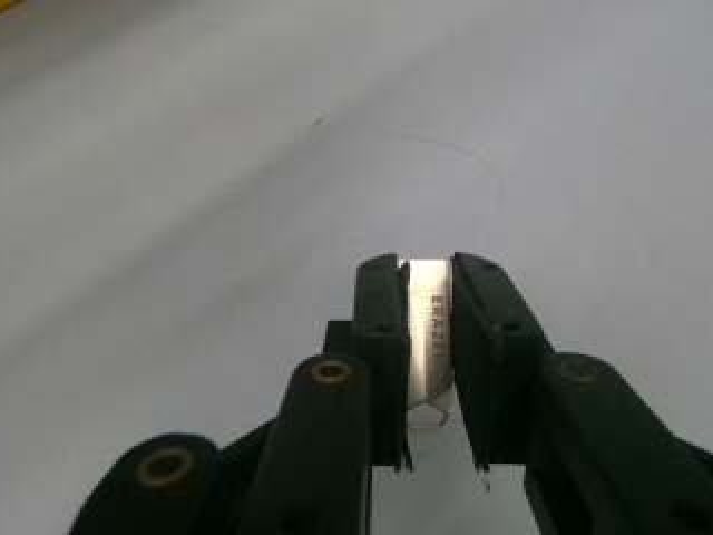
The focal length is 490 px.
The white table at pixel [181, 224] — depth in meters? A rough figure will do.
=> ~0.15 m
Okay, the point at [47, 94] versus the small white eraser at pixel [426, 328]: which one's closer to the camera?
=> The small white eraser at pixel [426, 328]
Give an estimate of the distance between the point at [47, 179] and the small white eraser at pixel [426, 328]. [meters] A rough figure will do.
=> ~0.13 m
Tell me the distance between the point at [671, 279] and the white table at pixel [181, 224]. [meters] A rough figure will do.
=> ~0.15 m
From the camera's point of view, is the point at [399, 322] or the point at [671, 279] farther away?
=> The point at [671, 279]
